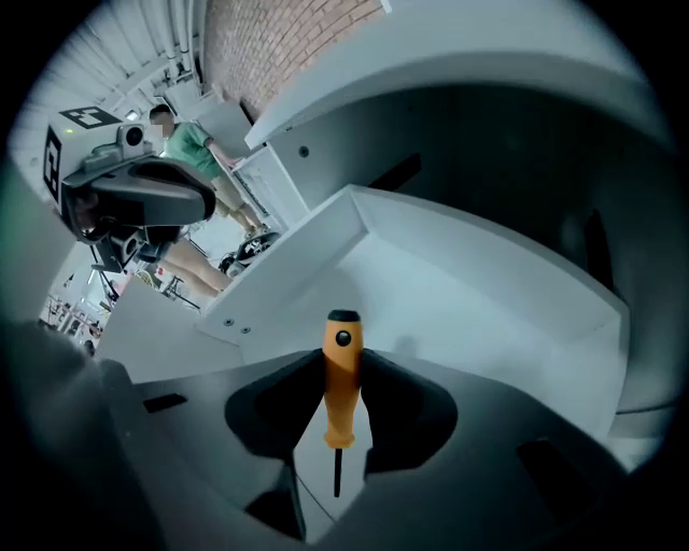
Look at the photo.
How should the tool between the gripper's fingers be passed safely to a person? Handle first, with the tip pointing away from them.
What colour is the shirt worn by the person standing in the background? The person's shirt is green.
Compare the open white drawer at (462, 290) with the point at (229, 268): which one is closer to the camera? open white drawer at (462, 290)
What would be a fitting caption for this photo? Gripper holding a tool above an open drawer
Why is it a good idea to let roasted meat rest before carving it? Resting helps the meat hold on to its juices when it is cut.
